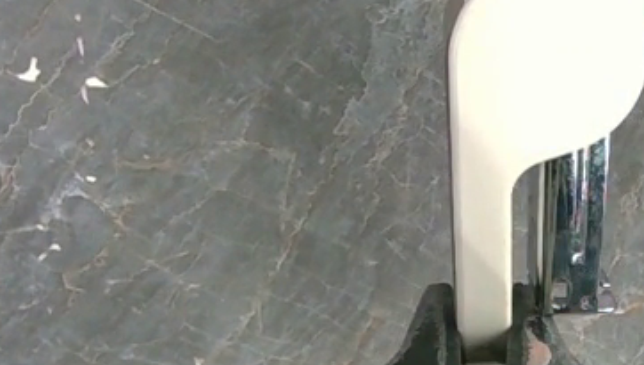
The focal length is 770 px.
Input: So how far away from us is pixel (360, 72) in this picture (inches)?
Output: Roughly 14.8 inches from the viewpoint.
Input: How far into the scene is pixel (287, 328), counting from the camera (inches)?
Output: 13.7 inches or so.
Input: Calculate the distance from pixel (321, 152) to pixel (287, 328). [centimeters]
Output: 8.1 centimeters or so.
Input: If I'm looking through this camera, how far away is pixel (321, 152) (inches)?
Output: The depth is 14.4 inches.
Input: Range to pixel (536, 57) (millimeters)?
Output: 93 millimeters from the camera.
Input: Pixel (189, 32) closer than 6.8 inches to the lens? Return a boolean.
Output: false
